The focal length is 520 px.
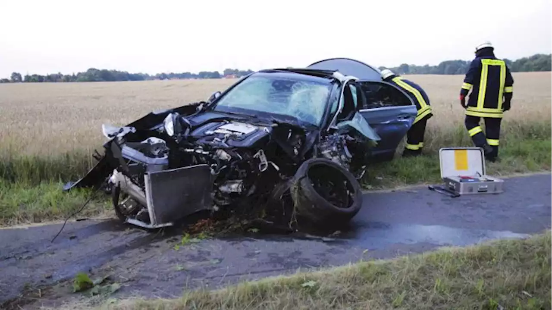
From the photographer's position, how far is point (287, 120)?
238 inches

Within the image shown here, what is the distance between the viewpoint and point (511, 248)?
4367 mm

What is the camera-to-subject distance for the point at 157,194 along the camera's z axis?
473cm

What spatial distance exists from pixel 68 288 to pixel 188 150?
1861 mm

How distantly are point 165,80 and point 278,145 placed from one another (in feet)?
113

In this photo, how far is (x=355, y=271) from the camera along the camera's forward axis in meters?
3.80

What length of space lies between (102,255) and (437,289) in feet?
9.12

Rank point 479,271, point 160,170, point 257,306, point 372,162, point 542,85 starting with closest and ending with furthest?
1. point 257,306
2. point 479,271
3. point 160,170
4. point 372,162
5. point 542,85

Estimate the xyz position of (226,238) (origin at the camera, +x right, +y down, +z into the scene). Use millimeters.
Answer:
(-477, 798, 4961)

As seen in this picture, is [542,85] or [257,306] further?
[542,85]

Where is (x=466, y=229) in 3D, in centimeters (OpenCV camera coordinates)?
(203, 80, 552)

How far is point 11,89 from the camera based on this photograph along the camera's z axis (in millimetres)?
26234

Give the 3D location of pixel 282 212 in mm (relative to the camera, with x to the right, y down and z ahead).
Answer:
(72, 623, 5578)

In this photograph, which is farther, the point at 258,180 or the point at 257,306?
the point at 258,180

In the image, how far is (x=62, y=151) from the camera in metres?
6.65

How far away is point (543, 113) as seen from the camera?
12.1m

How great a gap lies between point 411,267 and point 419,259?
21 centimetres

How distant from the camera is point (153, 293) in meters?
3.66

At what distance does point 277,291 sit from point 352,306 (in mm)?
509

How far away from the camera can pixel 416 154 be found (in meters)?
8.77

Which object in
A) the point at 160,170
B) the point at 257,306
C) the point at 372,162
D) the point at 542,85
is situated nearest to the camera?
the point at 257,306

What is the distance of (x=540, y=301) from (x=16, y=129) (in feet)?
25.4
